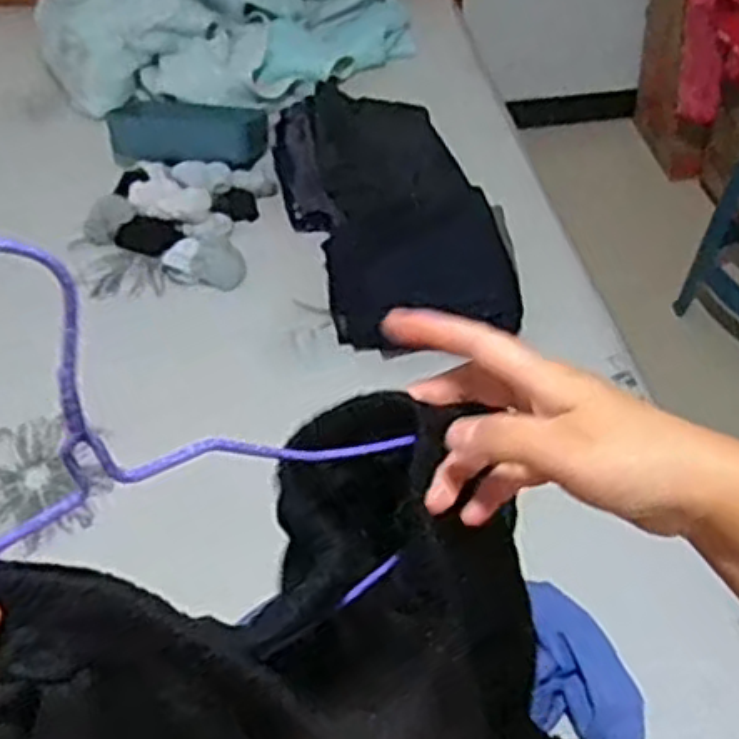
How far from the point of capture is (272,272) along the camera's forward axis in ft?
5.19

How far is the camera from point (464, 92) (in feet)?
6.11

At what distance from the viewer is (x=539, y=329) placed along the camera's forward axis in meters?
1.43

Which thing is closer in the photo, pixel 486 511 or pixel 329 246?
pixel 486 511

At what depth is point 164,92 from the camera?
1.88 m

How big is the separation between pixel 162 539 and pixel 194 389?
0.29m

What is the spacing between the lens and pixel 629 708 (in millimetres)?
960

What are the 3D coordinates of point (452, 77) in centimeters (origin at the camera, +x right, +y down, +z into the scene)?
(17.9, -58.6, 190.7)

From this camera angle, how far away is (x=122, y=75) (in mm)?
1896

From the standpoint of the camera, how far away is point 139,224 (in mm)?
1660

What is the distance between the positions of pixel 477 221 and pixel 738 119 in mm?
999

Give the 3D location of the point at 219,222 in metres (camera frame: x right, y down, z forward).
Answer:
(-0.232, -0.241, 1.652)

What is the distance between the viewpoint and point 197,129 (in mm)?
1821

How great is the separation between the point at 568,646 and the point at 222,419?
0.70 metres

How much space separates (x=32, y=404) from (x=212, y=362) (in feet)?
0.84

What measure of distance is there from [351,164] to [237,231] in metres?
0.22

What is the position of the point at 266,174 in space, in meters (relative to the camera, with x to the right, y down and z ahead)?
(-0.162, -0.335, 1.703)

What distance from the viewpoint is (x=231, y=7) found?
1.97 m

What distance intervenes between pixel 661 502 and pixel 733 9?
6.248ft
